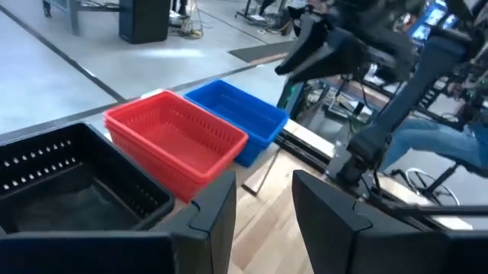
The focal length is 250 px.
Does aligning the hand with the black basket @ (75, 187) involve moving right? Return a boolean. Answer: false
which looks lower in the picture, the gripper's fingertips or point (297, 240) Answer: point (297, 240)
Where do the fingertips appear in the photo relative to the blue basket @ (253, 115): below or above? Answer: below
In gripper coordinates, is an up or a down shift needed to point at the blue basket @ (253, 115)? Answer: down
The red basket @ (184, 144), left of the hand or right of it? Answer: left
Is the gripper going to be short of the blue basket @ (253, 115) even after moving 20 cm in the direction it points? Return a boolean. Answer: true
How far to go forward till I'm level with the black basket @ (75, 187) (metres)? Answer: 0.146 m
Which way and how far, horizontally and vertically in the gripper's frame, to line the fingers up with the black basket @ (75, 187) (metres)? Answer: 0.206 m left and 0.092 m down
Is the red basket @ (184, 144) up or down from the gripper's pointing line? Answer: down
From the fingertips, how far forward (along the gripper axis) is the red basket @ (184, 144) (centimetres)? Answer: 27.2 cm
